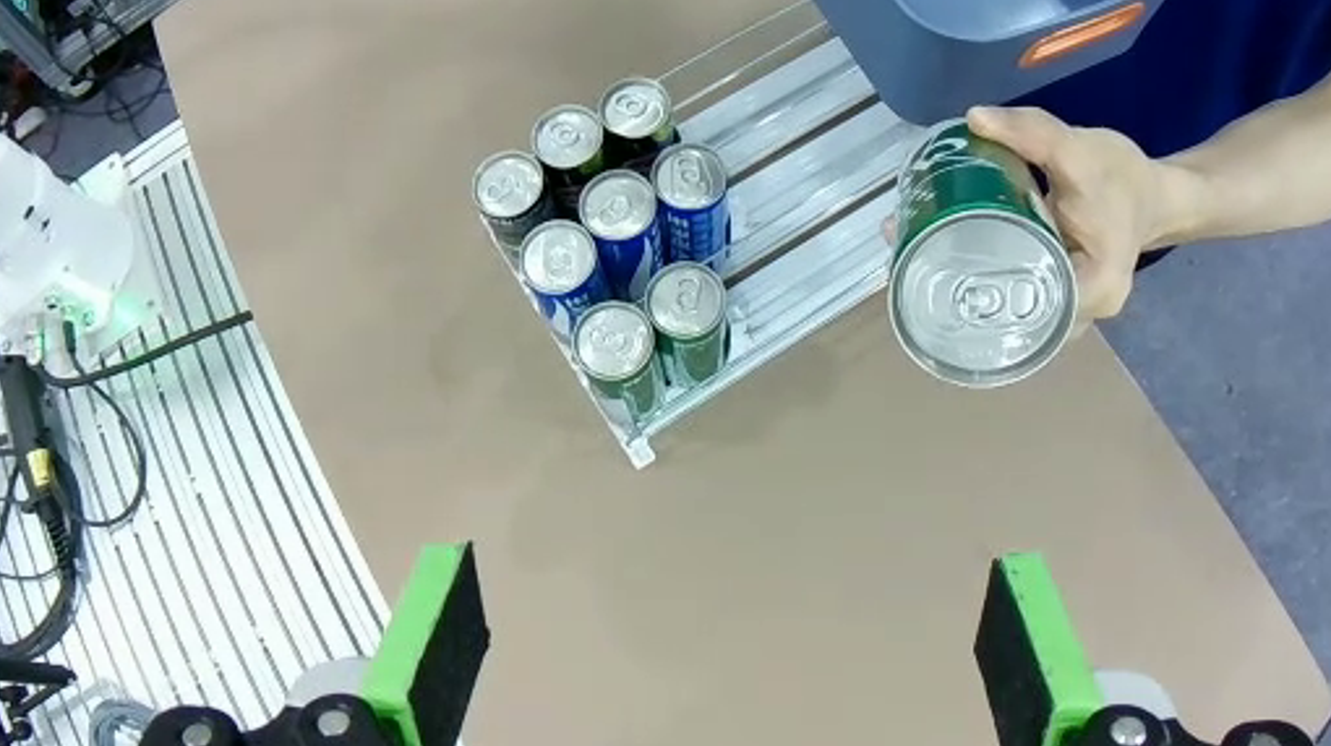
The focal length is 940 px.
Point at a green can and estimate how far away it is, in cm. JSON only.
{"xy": [617, 332], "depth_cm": 59.0}
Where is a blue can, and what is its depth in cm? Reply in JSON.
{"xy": [692, 183], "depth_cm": 62.8}
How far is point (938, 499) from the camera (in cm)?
68.9
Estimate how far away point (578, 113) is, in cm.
66.4
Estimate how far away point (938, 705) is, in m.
0.638
